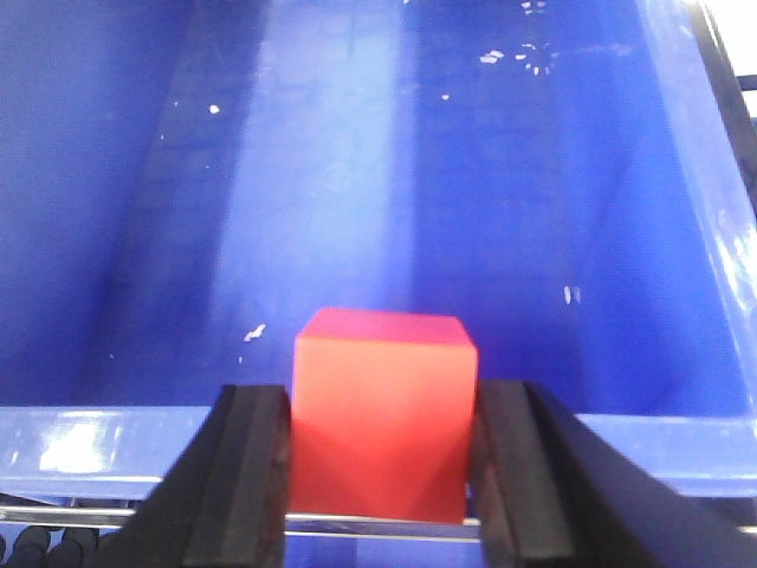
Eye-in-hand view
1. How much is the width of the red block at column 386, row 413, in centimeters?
3.1 centimeters
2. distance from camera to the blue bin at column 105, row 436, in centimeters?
18.2 centimeters
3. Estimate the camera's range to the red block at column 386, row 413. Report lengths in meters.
0.102 meters
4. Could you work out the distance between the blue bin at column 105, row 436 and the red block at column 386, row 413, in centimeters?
12.0 centimeters
